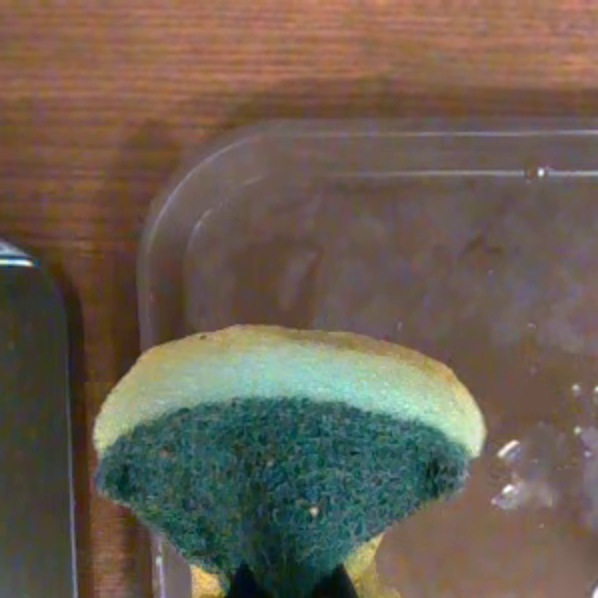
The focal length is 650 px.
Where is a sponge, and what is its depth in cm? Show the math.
Pixel: (281, 435)
Endpoints: (201, 335), (364, 543)
Size in pixels = sqrt((364 - 201)^2 + (543 - 335)^2) = 264 px
Physical size: about 3.8 cm
Distance from the camera = focal length * physical size / size in pixels = 650 * 3.8 / 264 = 9.4 cm
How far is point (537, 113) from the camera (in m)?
0.219
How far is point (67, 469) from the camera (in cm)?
22.6
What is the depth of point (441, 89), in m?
0.217
